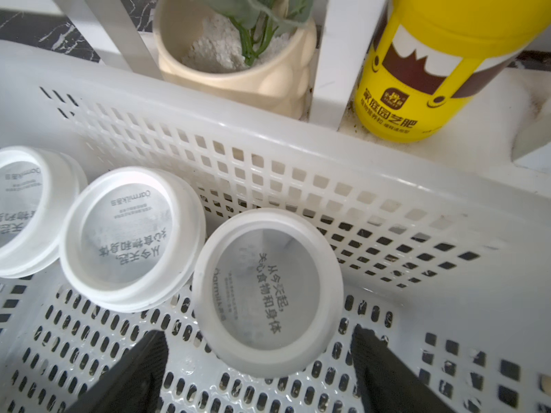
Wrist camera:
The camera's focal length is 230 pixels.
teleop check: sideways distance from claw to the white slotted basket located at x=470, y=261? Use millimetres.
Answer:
right: 98 millimetres
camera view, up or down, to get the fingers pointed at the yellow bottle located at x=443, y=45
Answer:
up
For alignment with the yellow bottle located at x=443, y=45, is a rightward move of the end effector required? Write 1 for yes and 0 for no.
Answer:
1
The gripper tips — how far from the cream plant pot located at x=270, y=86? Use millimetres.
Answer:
117 millimetres
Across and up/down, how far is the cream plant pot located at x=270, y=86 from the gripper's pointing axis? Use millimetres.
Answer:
right: 5 millimetres, then up: 87 millimetres
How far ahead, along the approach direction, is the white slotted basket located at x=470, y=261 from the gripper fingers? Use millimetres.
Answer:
25 millimetres
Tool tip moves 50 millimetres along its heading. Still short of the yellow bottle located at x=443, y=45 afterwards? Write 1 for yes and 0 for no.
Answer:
1
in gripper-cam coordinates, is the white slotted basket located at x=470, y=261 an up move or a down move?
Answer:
up
